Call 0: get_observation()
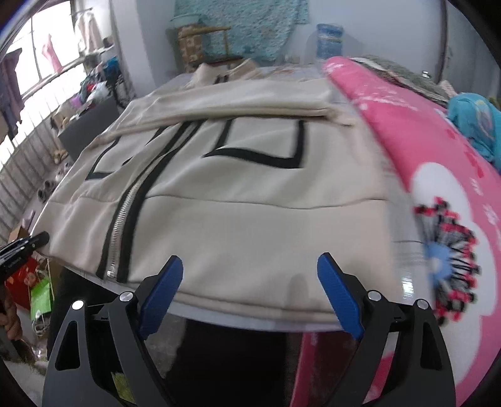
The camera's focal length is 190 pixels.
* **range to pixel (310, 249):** 14.1 cm.
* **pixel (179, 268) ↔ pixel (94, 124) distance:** 165.1 cm.
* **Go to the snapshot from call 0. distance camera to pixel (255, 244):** 15.4 cm.
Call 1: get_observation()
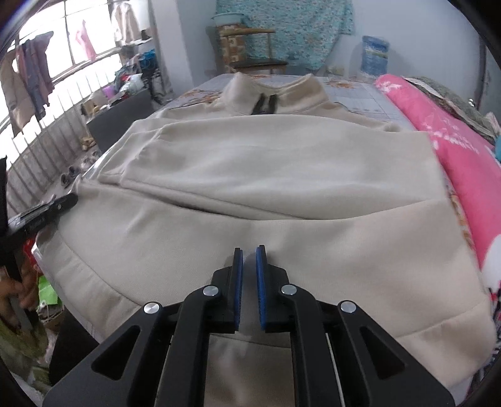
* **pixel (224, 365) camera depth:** 8.5 cm.
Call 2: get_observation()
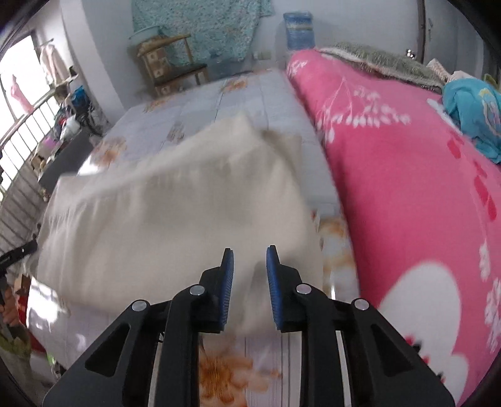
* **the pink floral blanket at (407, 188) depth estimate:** 14.8 cm.
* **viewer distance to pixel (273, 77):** 43.8 cm.
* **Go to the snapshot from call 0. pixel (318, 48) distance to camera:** 126.1 cm.
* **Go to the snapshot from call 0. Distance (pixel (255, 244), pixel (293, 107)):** 22.7 cm.
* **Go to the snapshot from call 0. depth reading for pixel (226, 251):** 15.4 cm.
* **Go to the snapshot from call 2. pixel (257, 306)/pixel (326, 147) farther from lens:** Pixel (326, 147).
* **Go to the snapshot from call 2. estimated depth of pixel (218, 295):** 7.8 cm.
